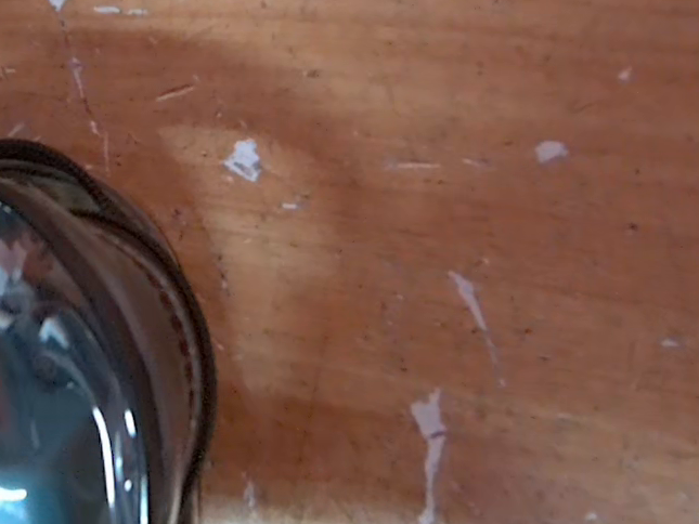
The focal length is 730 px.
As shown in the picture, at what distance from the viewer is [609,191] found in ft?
0.438

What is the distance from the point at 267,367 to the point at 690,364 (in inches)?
2.64

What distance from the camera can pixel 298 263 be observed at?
132mm

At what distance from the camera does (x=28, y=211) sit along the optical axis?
0.092 metres

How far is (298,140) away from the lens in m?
0.130

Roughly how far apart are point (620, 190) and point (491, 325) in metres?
0.029

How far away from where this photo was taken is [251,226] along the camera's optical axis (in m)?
0.131

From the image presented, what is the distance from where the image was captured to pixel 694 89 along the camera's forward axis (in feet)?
0.435

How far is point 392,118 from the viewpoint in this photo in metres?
0.130

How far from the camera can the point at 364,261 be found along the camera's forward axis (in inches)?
5.22

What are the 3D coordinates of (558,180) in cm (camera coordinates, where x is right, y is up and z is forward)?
(3.2, 1.3, 13.3)

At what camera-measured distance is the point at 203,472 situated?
0.442ft

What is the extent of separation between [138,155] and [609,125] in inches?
3.11

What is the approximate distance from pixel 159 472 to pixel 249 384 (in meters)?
0.044

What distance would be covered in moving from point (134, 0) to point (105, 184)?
0.032 meters

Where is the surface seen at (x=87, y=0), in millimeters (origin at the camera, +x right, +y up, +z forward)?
(-48, 45, 124)

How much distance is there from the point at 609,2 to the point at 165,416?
3.73 inches

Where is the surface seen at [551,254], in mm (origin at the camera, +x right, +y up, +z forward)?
(31, 2, 134)
